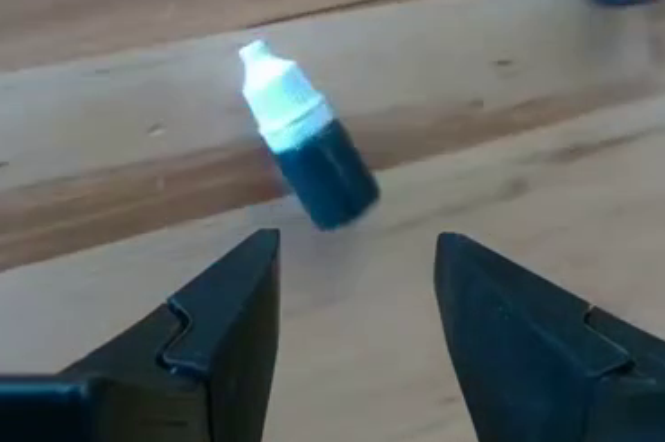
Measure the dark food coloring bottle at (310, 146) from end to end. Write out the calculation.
Real span: about 5.0 cm
Edge pixels: (249, 46), (354, 218)
Apparent span = sqrt((354 - 249)^2 + (218 - 46)^2) = 202 px
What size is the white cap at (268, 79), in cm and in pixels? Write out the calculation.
Real span: about 2.7 cm
Edge pixels: (247, 47), (307, 137)
Apparent span = sqrt((307 - 247)^2 + (137 - 47)^2) = 108 px
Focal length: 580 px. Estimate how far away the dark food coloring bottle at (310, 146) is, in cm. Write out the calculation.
Depth = focal length * real span / apparent span = 580 * 5.0 / 202 = 14.4 cm
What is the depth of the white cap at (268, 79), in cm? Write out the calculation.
Depth = focal length * real span / apparent span = 580 * 2.7 / 108 = 14.5 cm
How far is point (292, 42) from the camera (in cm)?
15.4
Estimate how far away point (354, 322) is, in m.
0.165
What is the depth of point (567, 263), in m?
0.187
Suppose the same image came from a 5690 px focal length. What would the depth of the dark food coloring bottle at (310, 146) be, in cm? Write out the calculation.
Depth = focal length * real span / apparent span = 5690 * 5.0 / 202 = 140.8 cm
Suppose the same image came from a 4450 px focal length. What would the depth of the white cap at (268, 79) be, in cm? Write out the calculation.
Depth = focal length * real span / apparent span = 4450 * 2.7 / 108 = 111.2 cm
